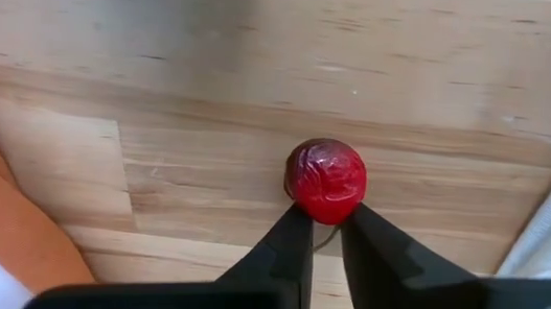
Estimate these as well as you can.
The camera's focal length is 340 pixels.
<question>Quick one: depth of the spot at pixel column 381, row 198? Tell me briefly.</question>
<answer>Depth: 10.8 centimeters.</answer>
<question>Farther one, the spot at pixel column 272, row 6 or the spot at pixel column 450, row 210? Tell me briefly.</question>
<answer>The spot at pixel column 450, row 210 is deeper.</answer>
<question>What is the distance between the camera and the spot at pixel column 194, row 136? Tell me briefly.</question>
<answer>It's 10.6 centimeters away.</answer>
<question>Work out how far the spot at pixel column 160, row 8 is from the camera's viewpoint. Tell me briefly.</question>
<answer>Roughly 9.0 centimeters.</answer>
<question>Estimate depth: the spot at pixel column 546, row 248. Tell me briefly.</question>
<answer>Roughly 9.8 centimeters from the viewpoint.</answer>
<question>From the camera, how far is the spot at pixel column 233, row 224? Tell me briefly.</question>
<answer>The spot at pixel column 233, row 224 sits about 11.9 centimeters away.</answer>
